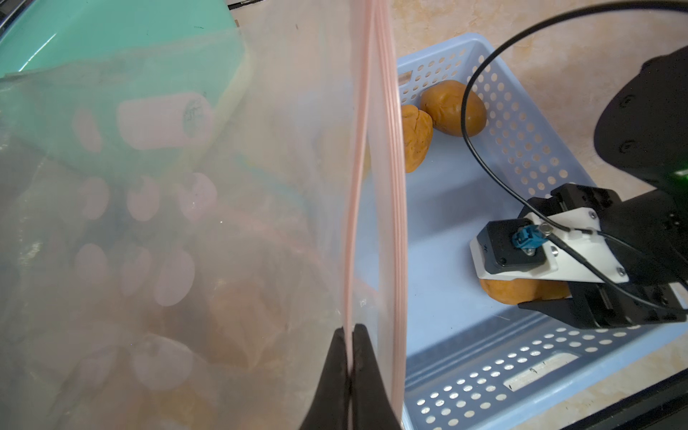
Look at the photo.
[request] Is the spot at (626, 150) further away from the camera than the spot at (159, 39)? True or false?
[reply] False
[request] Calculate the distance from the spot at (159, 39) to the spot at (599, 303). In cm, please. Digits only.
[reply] 45.4
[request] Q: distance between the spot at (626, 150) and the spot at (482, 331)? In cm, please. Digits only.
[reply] 21.6
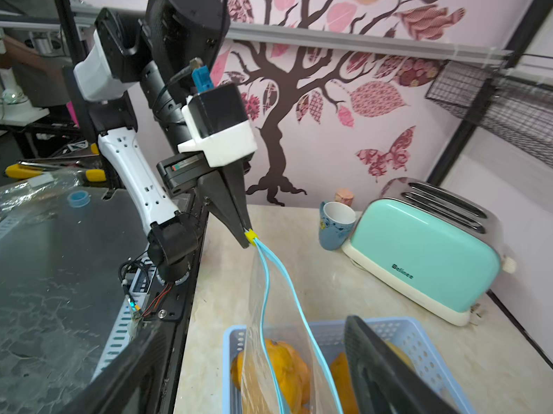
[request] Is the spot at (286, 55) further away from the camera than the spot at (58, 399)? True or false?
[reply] True
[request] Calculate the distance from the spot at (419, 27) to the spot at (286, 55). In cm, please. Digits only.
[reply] 30.8
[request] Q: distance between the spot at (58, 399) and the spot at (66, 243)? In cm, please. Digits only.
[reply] 32.3
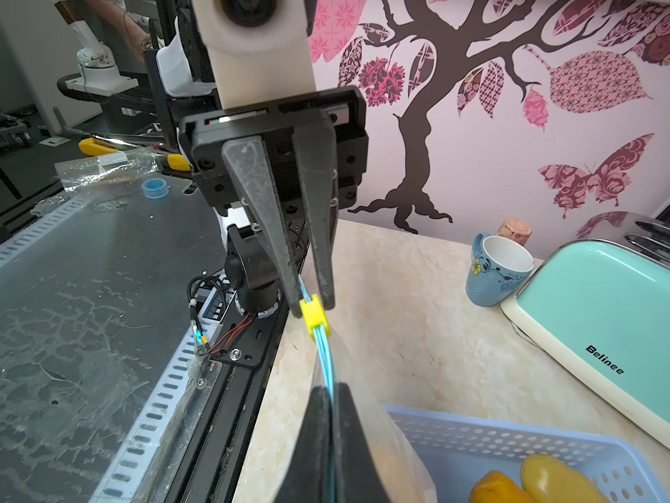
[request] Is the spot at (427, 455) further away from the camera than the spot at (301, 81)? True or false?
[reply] True
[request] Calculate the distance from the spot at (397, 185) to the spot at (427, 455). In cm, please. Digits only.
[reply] 48.4
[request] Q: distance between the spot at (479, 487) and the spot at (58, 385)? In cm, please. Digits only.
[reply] 49.6
